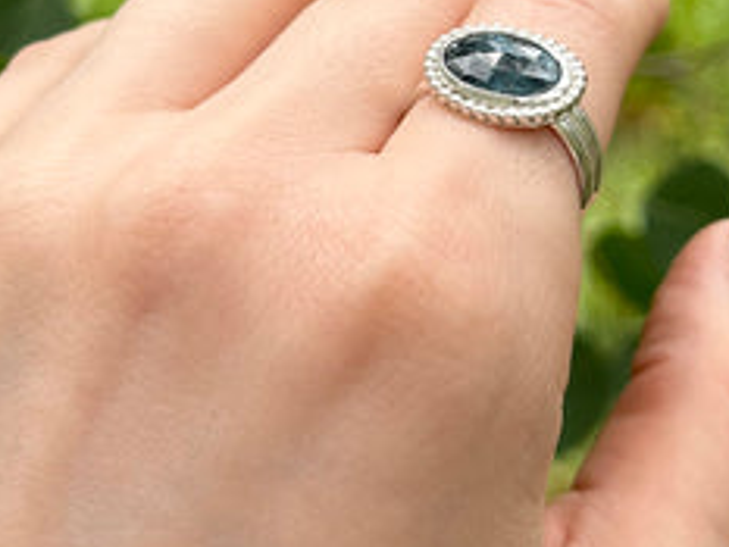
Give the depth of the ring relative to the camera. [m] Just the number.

0.18

